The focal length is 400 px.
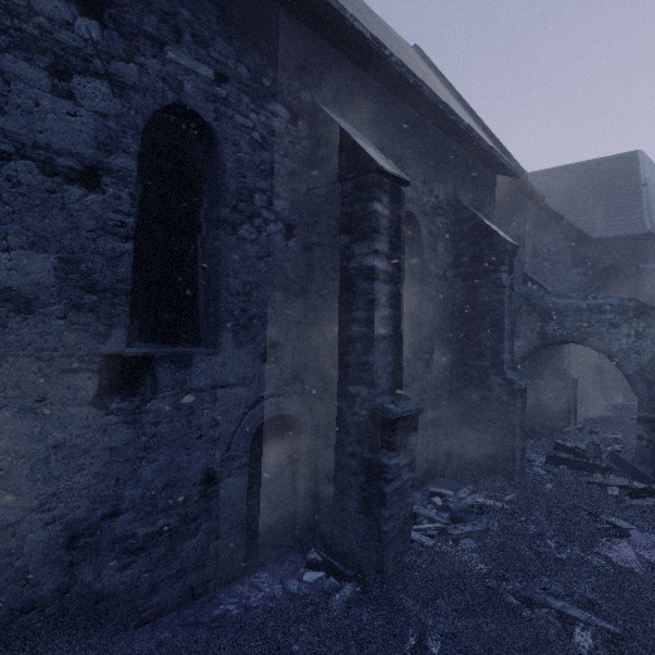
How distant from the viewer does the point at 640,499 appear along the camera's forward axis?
23.8 feet

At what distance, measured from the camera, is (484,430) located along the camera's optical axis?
8.12 meters

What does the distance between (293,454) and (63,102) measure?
4.60 metres

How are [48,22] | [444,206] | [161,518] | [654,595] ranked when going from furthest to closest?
[444,206], [654,595], [161,518], [48,22]

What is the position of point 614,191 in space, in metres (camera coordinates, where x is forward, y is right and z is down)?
(18.93, 13.45, -6.38)

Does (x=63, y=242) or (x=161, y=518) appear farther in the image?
(x=161, y=518)

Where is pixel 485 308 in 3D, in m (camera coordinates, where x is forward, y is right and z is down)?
(8.14, 3.20, -0.38)

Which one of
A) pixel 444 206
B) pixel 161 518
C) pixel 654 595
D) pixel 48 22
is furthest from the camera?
pixel 444 206

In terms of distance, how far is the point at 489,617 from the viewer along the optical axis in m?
4.05

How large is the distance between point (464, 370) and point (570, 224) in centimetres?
979

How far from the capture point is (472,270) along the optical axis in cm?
834

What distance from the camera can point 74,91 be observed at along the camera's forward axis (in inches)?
139

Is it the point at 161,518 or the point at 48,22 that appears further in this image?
the point at 161,518

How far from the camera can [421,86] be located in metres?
6.52

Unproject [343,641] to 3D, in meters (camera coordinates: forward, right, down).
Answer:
(3.52, 0.14, 2.74)

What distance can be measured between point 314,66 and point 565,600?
7354 mm

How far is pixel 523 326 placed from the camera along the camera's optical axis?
10378 millimetres

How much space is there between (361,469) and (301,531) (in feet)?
4.95

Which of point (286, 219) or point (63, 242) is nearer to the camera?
point (63, 242)

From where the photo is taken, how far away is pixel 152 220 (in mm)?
4367

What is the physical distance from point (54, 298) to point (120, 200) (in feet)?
3.58

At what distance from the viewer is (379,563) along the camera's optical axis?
4.62m

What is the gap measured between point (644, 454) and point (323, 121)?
906 centimetres
